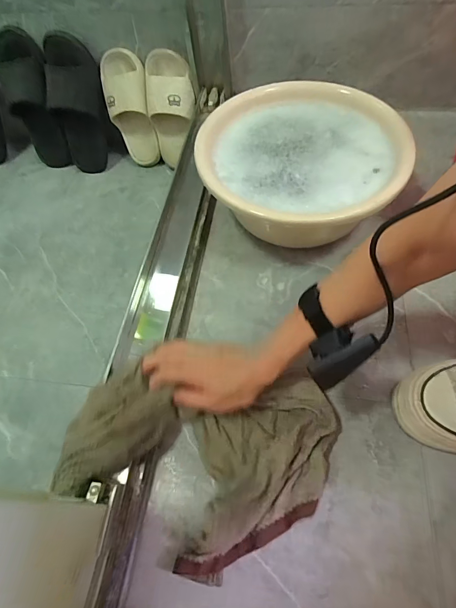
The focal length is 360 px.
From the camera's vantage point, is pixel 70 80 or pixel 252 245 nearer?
pixel 252 245

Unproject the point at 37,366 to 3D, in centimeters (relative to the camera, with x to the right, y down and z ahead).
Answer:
(-31.6, 10.1, 62.3)

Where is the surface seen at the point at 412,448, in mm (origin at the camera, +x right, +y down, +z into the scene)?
(210, 162, 413)

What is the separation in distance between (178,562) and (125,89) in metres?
0.771

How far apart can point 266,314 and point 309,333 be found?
0.153m

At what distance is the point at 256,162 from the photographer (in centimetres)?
52.5

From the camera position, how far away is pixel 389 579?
362 mm

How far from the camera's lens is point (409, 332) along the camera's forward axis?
0.475 metres

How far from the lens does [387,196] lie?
0.433 metres

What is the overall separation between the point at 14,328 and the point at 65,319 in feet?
0.304

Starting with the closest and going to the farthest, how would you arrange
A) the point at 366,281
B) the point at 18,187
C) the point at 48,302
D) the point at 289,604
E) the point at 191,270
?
the point at 366,281 < the point at 289,604 < the point at 191,270 < the point at 48,302 < the point at 18,187

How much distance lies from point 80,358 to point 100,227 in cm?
28.3

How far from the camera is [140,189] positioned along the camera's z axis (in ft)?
2.605

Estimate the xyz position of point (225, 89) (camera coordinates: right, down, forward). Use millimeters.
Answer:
(-5, -442, 714)

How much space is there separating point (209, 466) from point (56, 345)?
36.7cm

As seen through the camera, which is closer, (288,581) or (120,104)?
(288,581)

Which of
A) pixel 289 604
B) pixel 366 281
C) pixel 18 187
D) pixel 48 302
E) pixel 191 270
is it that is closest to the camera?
pixel 366 281

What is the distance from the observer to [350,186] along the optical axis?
47.7 centimetres

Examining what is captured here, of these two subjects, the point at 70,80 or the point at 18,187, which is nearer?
the point at 70,80

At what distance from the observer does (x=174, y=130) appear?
756 millimetres

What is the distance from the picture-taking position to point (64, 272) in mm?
717

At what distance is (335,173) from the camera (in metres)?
0.495

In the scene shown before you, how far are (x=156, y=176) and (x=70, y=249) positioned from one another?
24.8 cm
